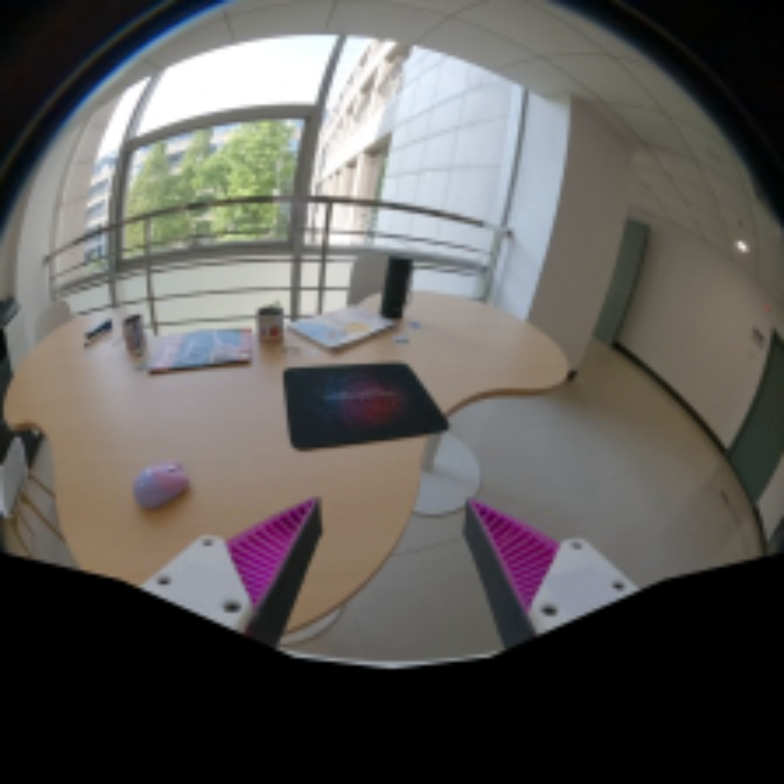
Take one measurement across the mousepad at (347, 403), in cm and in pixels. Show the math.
True size ≈ 29.0 cm
Edges: (289, 410), (429, 395)
Size in the image = sqrt((429 - 289)^2 + (410 - 395)^2) = 141 px
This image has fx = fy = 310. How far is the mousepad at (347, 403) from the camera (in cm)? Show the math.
Depth = focal length * true size / size in the image = 310 * 29.0 / 141 = 63.8 cm
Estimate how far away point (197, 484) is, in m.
0.374
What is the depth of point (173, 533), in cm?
29.5
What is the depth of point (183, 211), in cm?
136.4
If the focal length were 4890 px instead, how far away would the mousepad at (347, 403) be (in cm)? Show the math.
Depth = focal length * true size / size in the image = 4890 * 29.0 / 141 = 1005.7 cm
